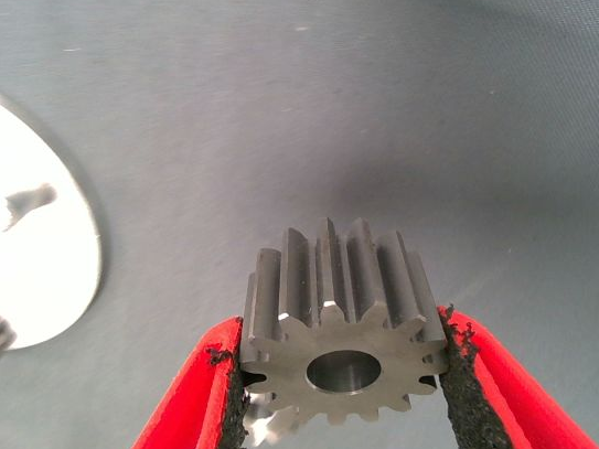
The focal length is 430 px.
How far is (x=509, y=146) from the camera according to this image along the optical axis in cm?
16.4

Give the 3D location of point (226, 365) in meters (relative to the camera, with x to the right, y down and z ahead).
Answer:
(-0.013, 0.026, 0.078)

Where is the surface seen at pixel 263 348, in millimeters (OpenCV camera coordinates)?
(-7, 23, 80)

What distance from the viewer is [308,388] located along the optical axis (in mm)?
89

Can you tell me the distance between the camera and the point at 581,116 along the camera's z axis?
15.8 centimetres

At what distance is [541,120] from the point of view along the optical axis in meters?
0.159

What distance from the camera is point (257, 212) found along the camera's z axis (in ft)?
0.591

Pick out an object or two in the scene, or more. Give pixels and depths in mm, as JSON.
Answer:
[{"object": "smaller gear", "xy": [342, 322], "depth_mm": 77}]

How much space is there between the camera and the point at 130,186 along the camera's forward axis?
0.570 ft

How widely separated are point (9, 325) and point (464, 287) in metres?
0.218

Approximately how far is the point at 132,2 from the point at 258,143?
64mm

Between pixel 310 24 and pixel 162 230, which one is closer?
pixel 310 24

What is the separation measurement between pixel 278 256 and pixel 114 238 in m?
0.121

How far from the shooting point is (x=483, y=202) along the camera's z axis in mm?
176

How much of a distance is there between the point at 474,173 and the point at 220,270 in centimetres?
11.8

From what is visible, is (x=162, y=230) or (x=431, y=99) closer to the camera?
(x=431, y=99)

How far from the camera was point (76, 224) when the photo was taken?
177 millimetres

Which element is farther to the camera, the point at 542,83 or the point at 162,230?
the point at 162,230
